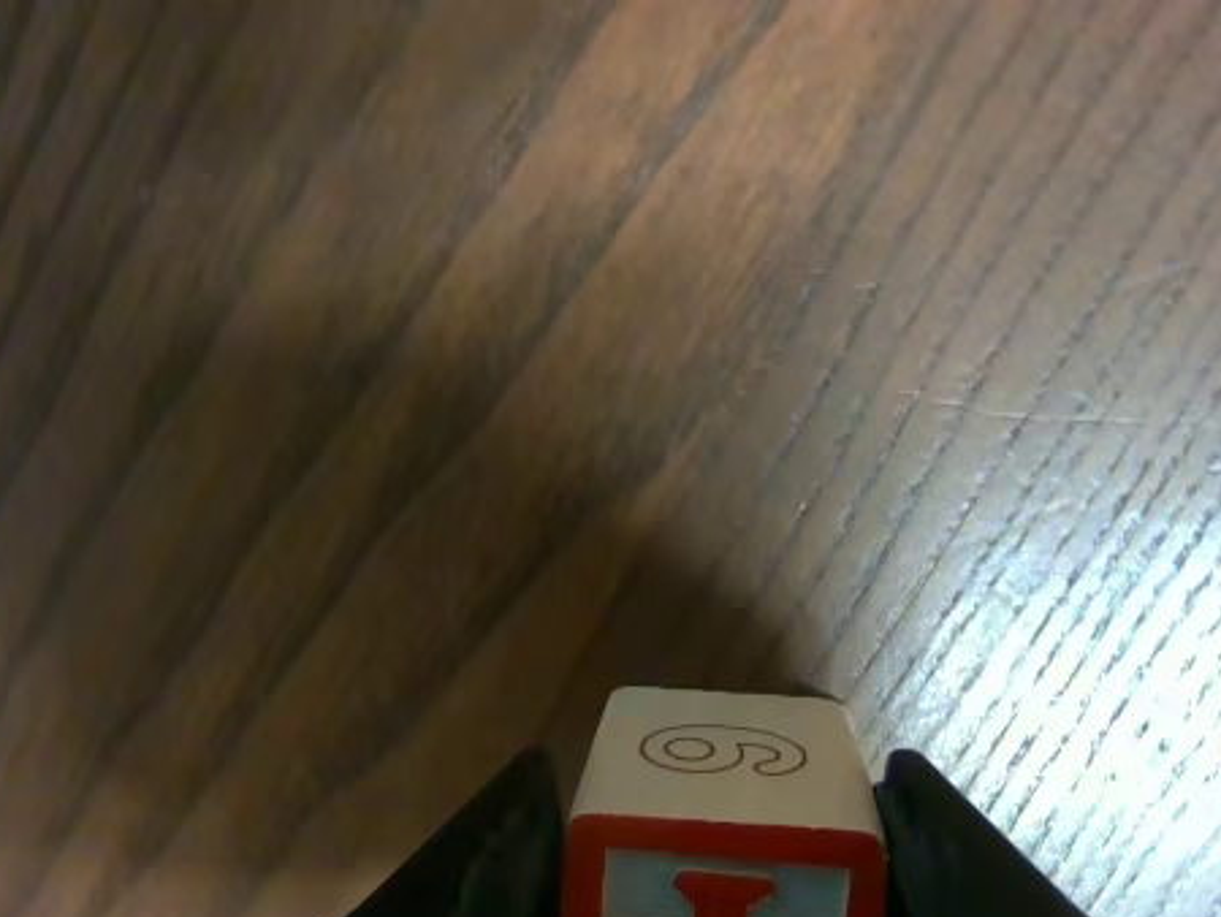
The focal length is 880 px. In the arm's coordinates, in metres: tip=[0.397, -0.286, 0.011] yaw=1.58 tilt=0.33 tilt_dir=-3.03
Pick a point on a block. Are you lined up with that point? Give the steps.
Block: pixel (723, 850)
Spot straight below the gripper: (700, 800)
Error right in the image ≈ 0.003 m
Error up in the image ≈ 0.003 m
Image right, in the arm's axes = (cos(yaw), sin(yaw)) = (cos(1.58), sin(1.58)) = (-0.009, 1.000)
Image up, in the arm's axes = (-sin(yaw), cos(yaw)) = (-1.000, -0.009)
Move = error right × image right + error up × image up = 0.003 × (-0.009, 1.000) + 0.003 × (-1.000, -0.009) = (-0.003, 0.003) m
Target = tip + move = (0.397, -0.286) + (-0.003, 0.003) = (0.394, -0.283) m
Distance to move = √((-0.003)² + 0.003²) = 0.004 m
Lined up (within 0.02 m)? 0.004 < 0.02, so yes
